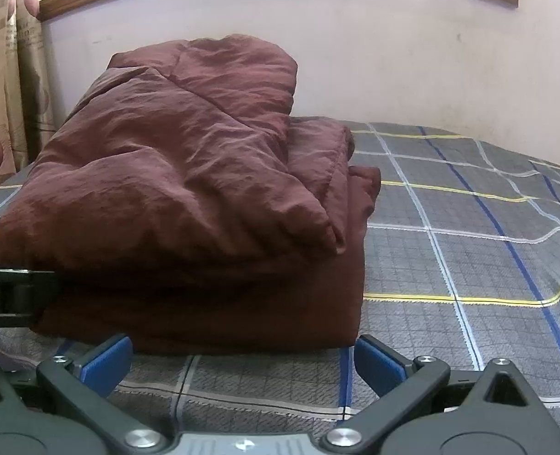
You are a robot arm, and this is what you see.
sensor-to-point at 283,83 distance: 25.2 centimetres
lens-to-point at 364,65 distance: 61.8 centimetres
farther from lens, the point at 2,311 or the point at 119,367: the point at 2,311
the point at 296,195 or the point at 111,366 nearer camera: the point at 111,366
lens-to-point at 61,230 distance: 15.3 centimetres
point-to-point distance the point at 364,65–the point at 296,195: 58.6 centimetres
